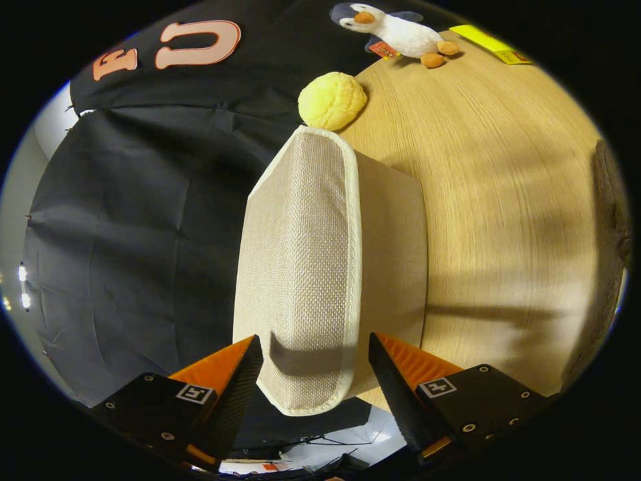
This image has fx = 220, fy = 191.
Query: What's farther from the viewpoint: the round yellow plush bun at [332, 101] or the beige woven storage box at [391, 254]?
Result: I think the round yellow plush bun.
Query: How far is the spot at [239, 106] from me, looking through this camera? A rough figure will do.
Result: I'd say 72 cm.
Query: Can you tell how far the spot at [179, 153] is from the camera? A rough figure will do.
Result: The camera is 71 cm from the spot at [179, 153].
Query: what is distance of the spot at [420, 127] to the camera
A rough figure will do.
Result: The camera is 26 cm from the spot at [420, 127].
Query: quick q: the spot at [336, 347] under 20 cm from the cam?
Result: yes
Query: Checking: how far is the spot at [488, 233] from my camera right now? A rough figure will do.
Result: 17 cm or so.
